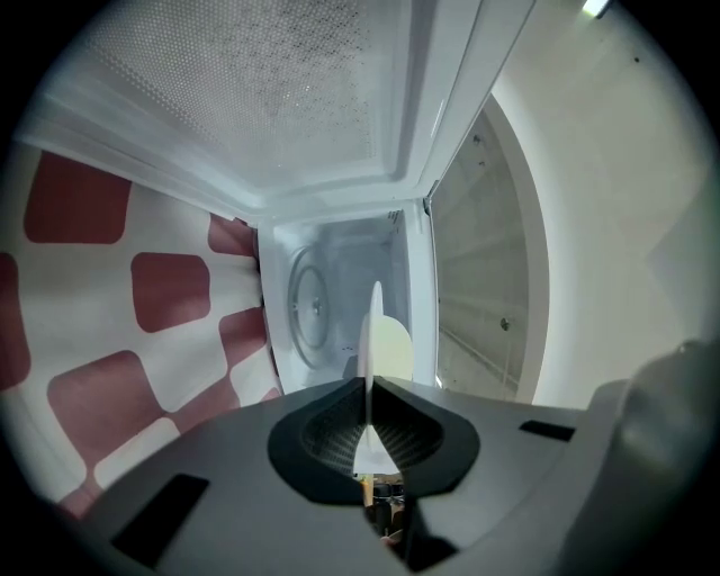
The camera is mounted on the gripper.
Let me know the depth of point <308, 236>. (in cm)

Close to 32.0 centimetres.

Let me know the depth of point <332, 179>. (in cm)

Close to 14.6 centimetres.

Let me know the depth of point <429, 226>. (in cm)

Close to 19.7 centimetres.

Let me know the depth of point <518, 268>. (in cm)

Close to 231.6 centimetres.

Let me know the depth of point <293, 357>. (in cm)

Close to 23.7 centimetres.

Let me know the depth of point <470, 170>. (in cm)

Close to 288.9 centimetres.

